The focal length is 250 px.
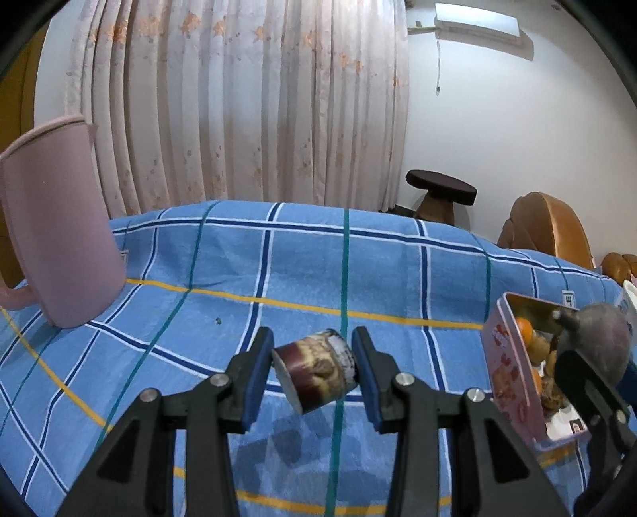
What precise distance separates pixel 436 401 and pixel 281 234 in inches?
8.01

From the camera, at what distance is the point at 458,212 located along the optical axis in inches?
80.53

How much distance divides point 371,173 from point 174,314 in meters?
1.925

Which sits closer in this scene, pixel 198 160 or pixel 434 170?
pixel 198 160

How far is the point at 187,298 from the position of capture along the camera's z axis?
0.219 m

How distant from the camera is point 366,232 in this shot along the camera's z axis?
0.233m

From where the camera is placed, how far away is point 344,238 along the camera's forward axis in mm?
231

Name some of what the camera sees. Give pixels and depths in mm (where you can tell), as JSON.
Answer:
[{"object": "blue checked cloth", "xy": [279, 275], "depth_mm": 231}, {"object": "pink jug", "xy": [60, 235]}, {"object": "small jar", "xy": [315, 368], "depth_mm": 94}]

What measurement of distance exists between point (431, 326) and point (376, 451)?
0.422 ft

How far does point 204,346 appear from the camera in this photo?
0.586ft

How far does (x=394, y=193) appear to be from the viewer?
2259mm

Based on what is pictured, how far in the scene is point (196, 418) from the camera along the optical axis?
0.056 m

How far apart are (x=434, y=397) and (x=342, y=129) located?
5.252 feet

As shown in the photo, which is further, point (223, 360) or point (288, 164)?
point (288, 164)

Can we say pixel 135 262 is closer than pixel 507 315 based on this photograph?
No

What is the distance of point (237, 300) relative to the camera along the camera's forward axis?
217mm

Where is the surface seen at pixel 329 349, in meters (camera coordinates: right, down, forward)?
(0.007, 0.033, 0.100)

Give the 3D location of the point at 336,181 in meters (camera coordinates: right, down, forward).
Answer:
(0.164, -0.594, 1.508)
